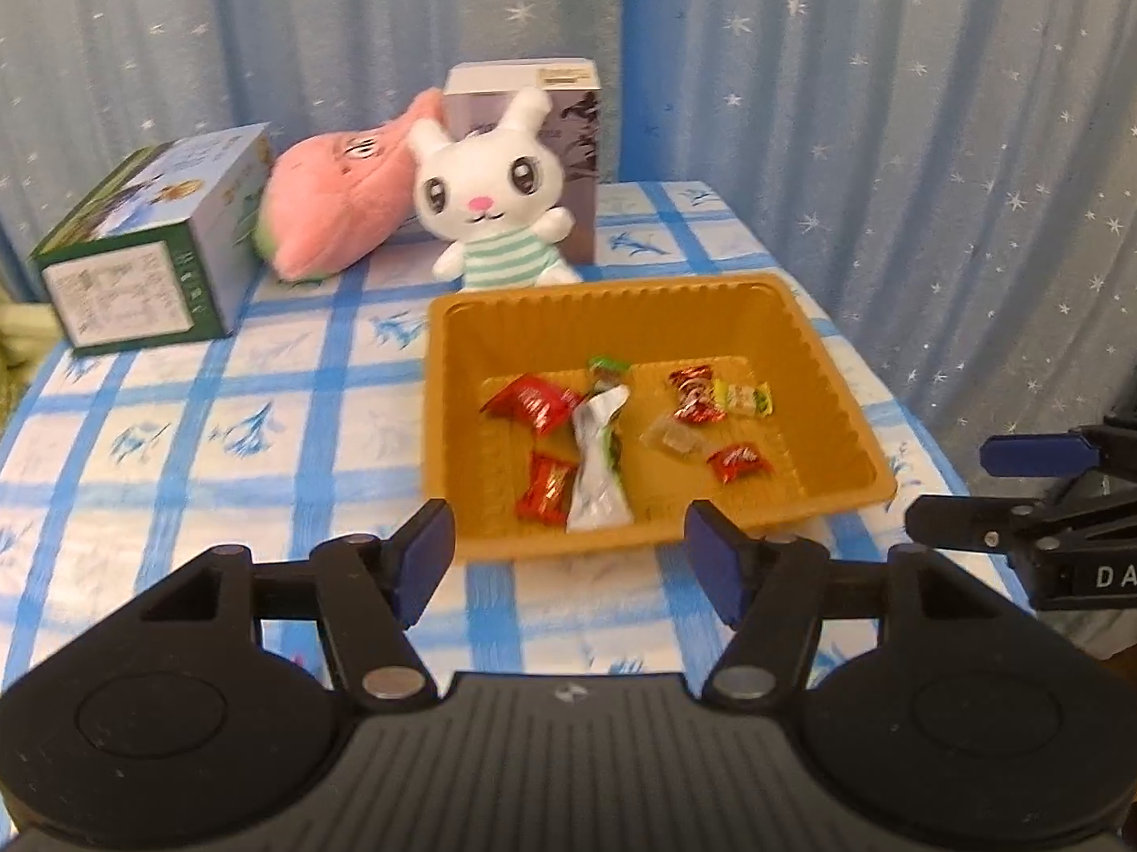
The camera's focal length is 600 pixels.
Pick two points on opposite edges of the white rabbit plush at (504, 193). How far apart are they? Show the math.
Physical span ≈ 12.4 cm
Edge pixels: (416, 211), (562, 182)
Span in pixels = √((562 - 416)² + (211 - 182)²) = 149 px
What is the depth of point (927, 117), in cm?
60.9
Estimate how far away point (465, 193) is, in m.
0.454
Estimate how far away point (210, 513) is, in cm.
36.1
